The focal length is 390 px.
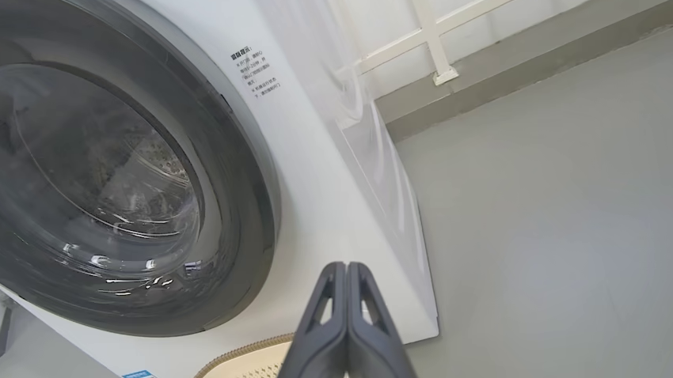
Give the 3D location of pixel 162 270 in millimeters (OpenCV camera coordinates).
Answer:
(-221, 105, 491)

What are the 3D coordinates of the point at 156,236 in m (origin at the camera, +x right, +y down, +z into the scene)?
(-0.233, 0.062, 0.501)

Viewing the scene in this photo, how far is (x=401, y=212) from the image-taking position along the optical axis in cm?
59.9

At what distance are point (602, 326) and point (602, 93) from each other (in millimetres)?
631

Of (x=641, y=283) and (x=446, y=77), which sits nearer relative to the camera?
(x=641, y=283)

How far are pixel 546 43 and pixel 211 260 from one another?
1.063 meters

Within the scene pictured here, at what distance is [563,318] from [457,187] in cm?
39.9

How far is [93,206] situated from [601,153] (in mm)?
851

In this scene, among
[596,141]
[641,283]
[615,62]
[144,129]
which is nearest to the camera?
[144,129]

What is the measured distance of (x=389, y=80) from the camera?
121.0cm

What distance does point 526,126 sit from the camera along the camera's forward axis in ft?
3.030

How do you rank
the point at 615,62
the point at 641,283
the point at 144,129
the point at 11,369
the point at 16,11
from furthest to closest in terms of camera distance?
the point at 11,369 → the point at 615,62 → the point at 641,283 → the point at 144,129 → the point at 16,11

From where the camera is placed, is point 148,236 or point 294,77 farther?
point 148,236

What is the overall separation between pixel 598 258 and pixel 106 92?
65.2 centimetres

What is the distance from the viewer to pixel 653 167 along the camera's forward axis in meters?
0.630

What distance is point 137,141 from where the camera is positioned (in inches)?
16.73

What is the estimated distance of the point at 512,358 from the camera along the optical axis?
19.14 inches

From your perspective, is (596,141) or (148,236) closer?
(148,236)

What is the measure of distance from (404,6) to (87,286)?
3.335 ft

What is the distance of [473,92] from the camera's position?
1.087 meters

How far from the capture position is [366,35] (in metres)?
1.146

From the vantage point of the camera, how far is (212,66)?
1.184ft

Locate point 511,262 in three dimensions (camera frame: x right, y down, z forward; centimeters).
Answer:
(28.6, 12.0, 61.7)
